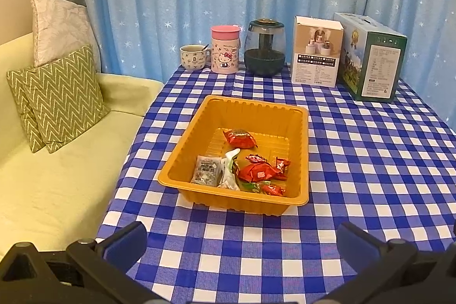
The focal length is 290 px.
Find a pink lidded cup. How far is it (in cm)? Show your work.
Pixel: (225, 49)
Edge pixels: (210, 49), (239, 50)
Apparent size = sqrt((239 - 210)^2 + (50 - 49)^2) = 29 px
Physical size: about 8.8 cm
Depth = focal length * physical size / apparent size = 290 * 8.8 / 29 = 88.0 cm
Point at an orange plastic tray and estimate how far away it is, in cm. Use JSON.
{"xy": [207, 110], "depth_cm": 57.6}
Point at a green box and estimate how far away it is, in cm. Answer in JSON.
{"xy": [373, 57], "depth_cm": 67.9}
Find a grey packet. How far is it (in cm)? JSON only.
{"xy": [206, 170], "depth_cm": 48.4}
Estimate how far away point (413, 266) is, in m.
0.075
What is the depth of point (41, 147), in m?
1.062
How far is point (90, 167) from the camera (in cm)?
100.0
